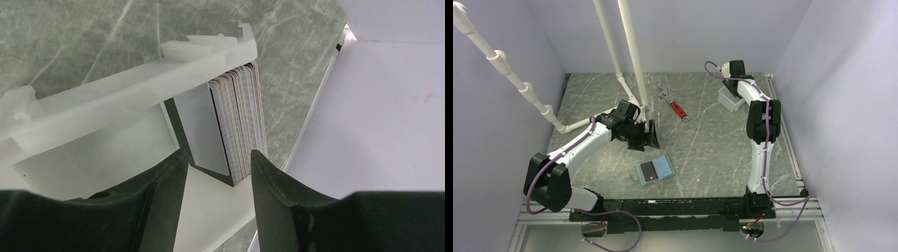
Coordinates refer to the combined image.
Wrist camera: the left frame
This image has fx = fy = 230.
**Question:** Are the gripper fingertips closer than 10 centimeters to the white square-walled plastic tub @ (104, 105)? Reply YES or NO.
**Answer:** YES

